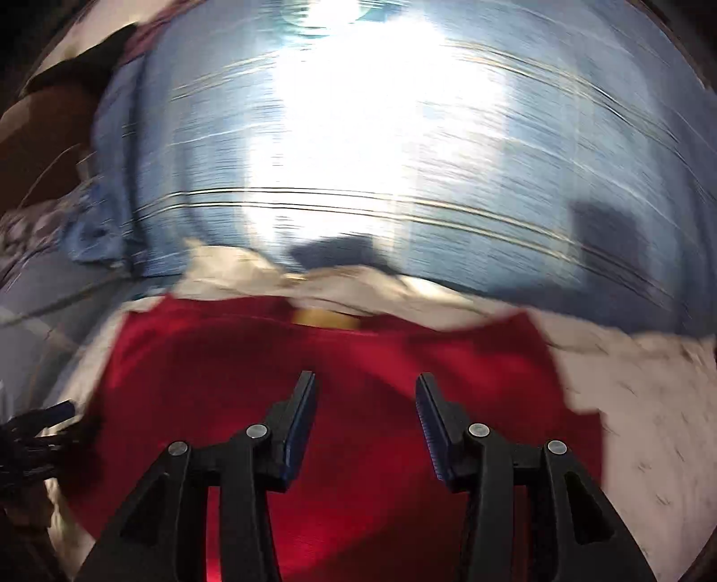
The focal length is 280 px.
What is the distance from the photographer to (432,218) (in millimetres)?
235

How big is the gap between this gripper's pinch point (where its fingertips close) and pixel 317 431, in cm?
4.2

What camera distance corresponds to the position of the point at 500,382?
15.7 centimetres

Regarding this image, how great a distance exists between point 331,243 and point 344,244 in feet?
0.046

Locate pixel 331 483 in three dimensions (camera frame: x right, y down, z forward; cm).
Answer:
(-1.5, 8.9, 11.5)

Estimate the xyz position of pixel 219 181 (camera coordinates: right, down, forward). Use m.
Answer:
(-0.164, -0.141, 0.262)

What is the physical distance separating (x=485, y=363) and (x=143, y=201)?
1.574ft

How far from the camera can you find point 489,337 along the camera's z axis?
0.604 ft

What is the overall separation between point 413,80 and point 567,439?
12.05 inches

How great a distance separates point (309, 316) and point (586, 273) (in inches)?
10.66

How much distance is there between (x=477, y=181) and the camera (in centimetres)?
21.0

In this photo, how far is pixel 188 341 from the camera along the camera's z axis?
176 mm

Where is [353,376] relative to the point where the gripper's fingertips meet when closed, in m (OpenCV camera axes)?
(-0.006, 0.007, 0.036)

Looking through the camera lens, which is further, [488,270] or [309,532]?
[488,270]

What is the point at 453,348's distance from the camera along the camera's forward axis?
18.0cm

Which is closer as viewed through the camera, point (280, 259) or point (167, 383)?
point (167, 383)

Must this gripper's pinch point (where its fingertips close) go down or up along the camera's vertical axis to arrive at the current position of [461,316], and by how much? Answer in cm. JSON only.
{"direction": "up", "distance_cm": 2.7}

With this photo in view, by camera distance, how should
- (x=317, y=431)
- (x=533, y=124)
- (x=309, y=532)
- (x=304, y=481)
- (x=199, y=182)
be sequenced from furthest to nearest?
1. (x=199, y=182)
2. (x=533, y=124)
3. (x=317, y=431)
4. (x=304, y=481)
5. (x=309, y=532)

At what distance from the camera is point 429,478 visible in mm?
116

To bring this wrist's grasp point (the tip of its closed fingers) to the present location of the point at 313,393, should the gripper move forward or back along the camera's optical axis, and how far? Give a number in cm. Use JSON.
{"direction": "back", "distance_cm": 2.7}

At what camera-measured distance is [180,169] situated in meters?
0.264

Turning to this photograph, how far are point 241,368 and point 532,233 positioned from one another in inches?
10.38

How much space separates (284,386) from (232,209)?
219mm

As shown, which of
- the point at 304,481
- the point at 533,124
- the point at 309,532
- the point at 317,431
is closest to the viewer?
the point at 309,532

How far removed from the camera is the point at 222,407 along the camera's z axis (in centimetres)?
14.2

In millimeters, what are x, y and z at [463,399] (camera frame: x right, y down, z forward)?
(61, 57, 151)
